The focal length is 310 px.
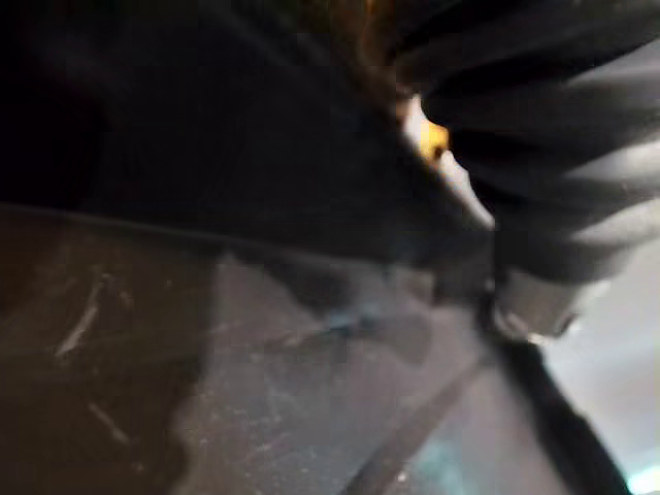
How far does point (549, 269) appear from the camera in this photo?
130mm

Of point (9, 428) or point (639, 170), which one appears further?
point (639, 170)

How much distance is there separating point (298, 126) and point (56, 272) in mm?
68

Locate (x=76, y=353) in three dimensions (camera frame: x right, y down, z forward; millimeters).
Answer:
(-52, 19, 62)

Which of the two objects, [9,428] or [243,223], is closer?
[9,428]

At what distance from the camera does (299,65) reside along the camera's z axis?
85 mm

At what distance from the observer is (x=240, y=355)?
3.36 inches

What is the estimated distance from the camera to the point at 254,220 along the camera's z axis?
96 millimetres

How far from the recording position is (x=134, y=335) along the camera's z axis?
7.0cm

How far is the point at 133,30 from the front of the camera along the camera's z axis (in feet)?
0.201

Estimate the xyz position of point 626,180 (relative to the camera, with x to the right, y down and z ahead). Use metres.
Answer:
(0.078, -0.021, 0.085)

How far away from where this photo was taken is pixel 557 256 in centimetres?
12.3

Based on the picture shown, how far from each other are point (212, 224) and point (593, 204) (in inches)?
4.43

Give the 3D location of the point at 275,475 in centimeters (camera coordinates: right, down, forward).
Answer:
(-1.7, 5.7, 8.2)

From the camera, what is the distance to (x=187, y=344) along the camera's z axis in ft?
0.252

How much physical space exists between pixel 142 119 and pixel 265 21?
3.7cm

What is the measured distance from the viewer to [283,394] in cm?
9.0

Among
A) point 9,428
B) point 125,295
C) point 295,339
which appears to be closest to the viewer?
point 9,428

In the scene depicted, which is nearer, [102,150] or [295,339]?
[102,150]

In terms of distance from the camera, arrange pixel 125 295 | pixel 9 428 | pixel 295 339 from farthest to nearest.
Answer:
pixel 295 339
pixel 125 295
pixel 9 428

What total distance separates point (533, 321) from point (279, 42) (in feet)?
0.539

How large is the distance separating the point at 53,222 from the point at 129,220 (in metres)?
0.014

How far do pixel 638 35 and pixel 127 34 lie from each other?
10.5cm
